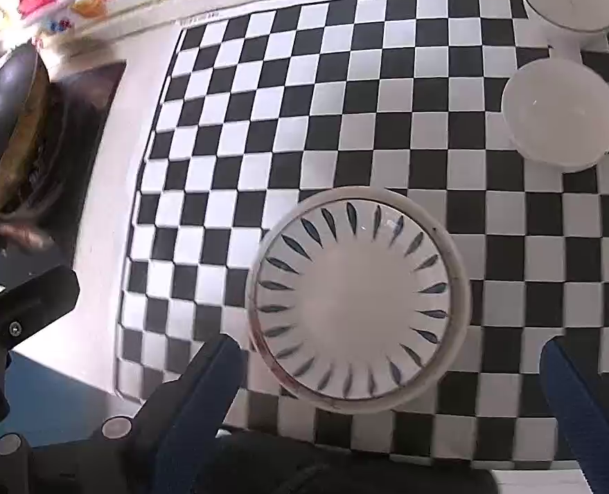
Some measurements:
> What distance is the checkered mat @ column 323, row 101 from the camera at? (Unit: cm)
Roughly 50.9 cm.
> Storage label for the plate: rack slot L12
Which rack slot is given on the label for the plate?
Slot L12
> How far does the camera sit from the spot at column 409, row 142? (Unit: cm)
Roughly 45.9 cm.
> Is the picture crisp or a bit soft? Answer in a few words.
A bit soft and grainy
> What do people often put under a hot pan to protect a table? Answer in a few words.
A trivet
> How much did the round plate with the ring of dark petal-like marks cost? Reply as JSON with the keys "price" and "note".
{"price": null, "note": "The photo can't show what the plate cost."}
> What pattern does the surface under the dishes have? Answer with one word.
Checkered
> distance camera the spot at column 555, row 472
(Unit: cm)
Roughly 34.0 cm.
